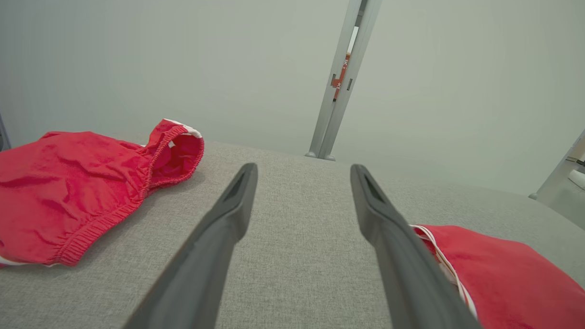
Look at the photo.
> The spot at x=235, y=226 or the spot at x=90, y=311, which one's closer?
The spot at x=235, y=226
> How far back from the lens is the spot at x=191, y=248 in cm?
6.5 cm
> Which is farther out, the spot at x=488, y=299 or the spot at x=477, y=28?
The spot at x=477, y=28
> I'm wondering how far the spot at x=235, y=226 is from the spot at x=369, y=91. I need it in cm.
72.2 cm
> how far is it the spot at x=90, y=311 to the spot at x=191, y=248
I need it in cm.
18.7 cm
